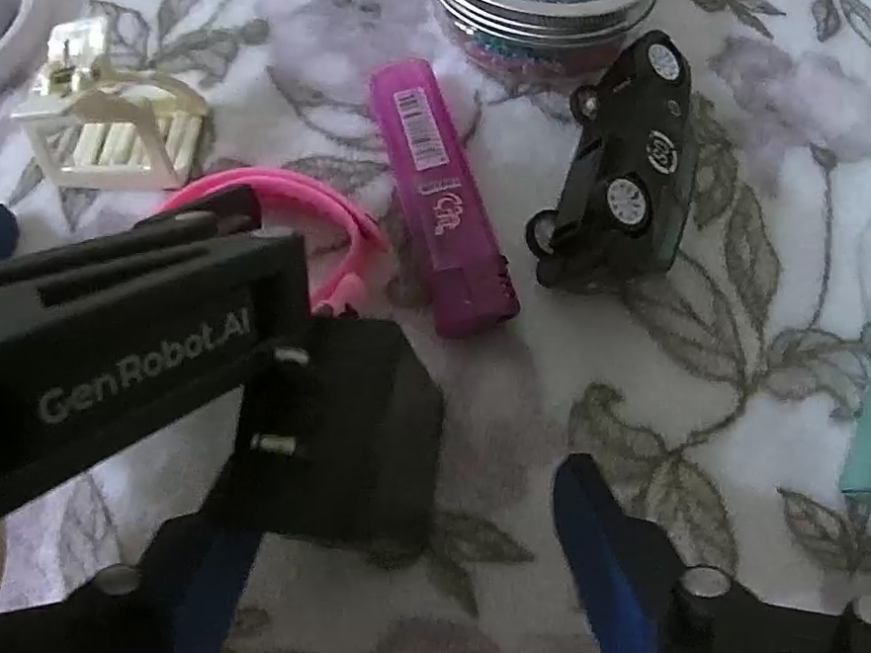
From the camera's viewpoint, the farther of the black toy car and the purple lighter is the purple lighter.
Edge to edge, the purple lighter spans 0.02 m.
